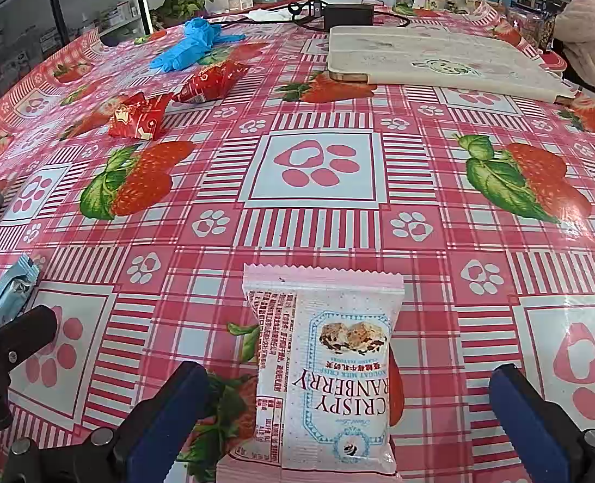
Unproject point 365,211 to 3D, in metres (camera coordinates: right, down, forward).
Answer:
(0.032, -0.014, 0.156)

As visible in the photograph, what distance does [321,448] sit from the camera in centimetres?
8.0

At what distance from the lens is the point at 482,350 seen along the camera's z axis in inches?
4.13

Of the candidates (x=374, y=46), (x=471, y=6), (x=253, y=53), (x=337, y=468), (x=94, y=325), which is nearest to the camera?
(x=337, y=468)

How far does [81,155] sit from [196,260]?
195 mm

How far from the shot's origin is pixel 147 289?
0.466 ft

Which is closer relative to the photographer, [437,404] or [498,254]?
[437,404]

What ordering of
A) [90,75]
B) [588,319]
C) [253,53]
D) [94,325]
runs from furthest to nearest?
1. [90,75]
2. [253,53]
3. [94,325]
4. [588,319]

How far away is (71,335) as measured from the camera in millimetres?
131

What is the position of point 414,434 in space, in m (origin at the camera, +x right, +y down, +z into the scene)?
(0.036, 0.062, 0.090)

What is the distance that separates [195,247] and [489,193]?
15.1 cm

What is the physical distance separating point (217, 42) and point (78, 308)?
40.6 cm

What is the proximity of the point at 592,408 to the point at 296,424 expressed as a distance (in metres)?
0.11

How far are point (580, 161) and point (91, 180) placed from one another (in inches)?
13.91

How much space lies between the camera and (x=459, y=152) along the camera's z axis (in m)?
0.18

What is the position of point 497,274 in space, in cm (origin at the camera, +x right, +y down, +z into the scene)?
(8.5, 1.3, 12.5)

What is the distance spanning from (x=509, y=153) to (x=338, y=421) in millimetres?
189

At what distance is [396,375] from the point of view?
4.13 inches

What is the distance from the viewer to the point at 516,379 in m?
0.08

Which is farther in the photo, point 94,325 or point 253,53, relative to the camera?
point 253,53

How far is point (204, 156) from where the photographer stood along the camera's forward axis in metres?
0.20

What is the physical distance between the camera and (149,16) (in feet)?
4.49

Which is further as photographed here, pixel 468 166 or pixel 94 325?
pixel 468 166
